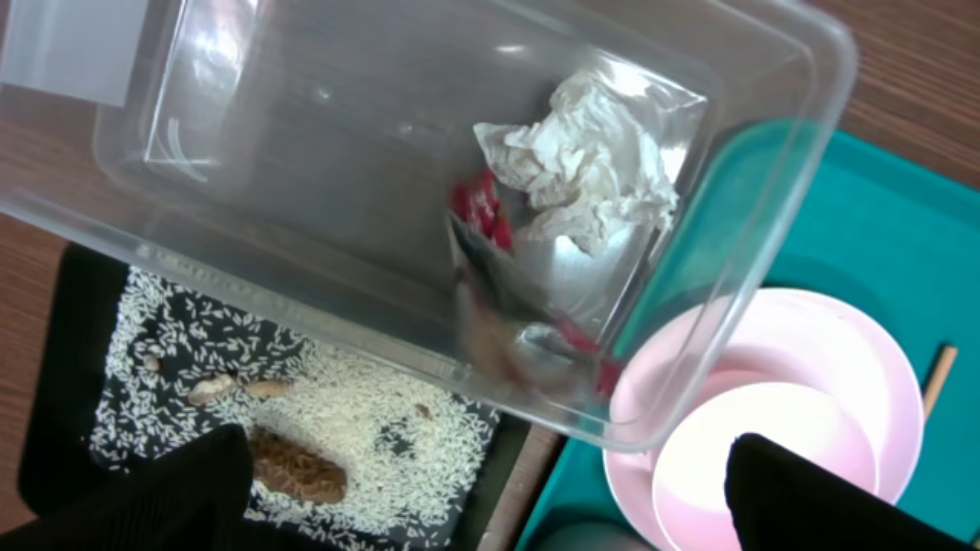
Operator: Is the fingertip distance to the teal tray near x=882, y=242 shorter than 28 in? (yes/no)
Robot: Yes.
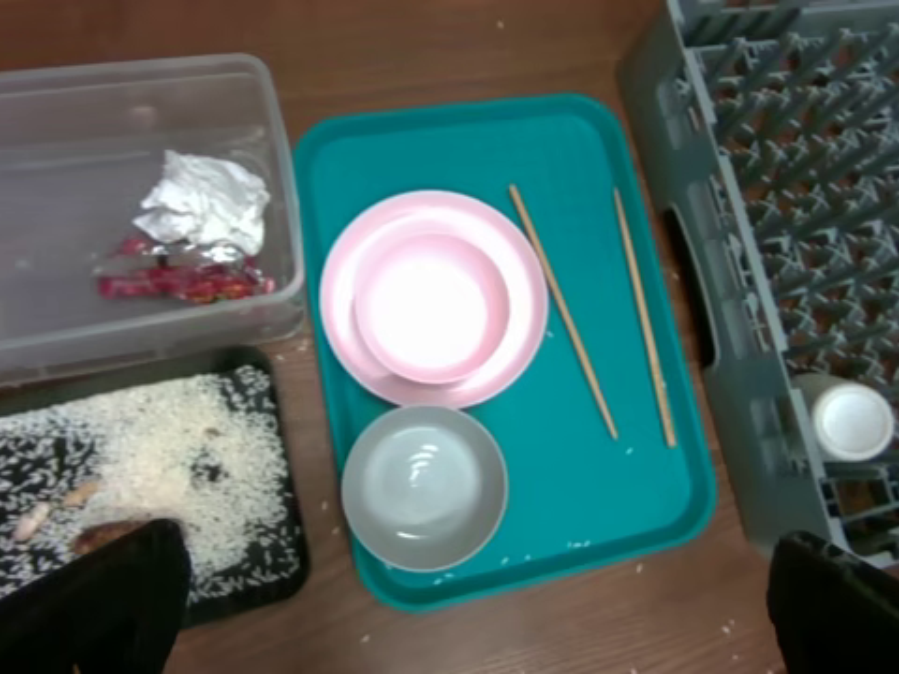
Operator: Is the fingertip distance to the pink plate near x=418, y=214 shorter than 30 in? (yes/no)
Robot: Yes.
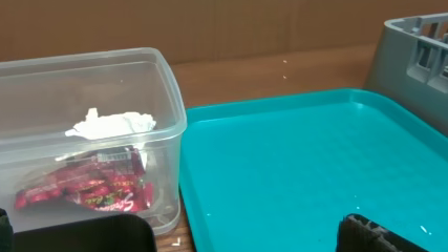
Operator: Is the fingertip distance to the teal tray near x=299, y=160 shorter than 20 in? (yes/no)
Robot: Yes.
